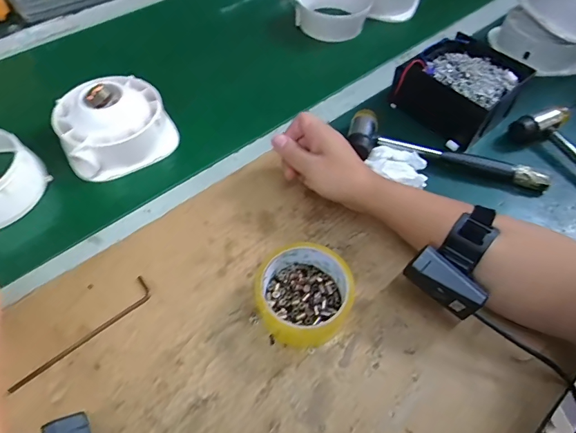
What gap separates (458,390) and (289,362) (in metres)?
0.155

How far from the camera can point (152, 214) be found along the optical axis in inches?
17.55

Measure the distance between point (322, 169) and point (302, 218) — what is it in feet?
0.221

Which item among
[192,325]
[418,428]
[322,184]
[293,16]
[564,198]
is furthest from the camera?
[293,16]

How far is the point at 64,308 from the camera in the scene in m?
0.376

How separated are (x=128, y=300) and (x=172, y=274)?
0.156ft

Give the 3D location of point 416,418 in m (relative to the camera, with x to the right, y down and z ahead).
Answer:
(0.111, 0.175, 0.336)

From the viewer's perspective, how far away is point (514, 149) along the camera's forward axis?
1.724 ft

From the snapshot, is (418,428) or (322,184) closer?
(418,428)

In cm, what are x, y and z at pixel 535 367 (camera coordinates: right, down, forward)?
(23.0, 14.0, 36.0)

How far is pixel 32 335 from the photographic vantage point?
35.8 centimetres

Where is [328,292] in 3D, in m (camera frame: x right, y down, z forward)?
(0.041, 0.076, 0.389)

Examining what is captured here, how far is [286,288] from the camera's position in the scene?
15.36 inches

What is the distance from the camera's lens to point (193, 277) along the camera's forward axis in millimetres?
405

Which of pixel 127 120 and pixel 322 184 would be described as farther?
pixel 127 120

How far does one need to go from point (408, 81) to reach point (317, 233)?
262 mm

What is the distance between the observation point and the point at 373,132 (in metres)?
0.509

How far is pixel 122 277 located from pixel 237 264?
11.8cm

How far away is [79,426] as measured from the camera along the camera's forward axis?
0.288 meters

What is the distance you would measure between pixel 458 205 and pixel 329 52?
17.08 inches

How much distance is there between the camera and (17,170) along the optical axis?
0.443 m

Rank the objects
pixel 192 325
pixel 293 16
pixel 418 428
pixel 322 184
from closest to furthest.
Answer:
1. pixel 418 428
2. pixel 192 325
3. pixel 322 184
4. pixel 293 16
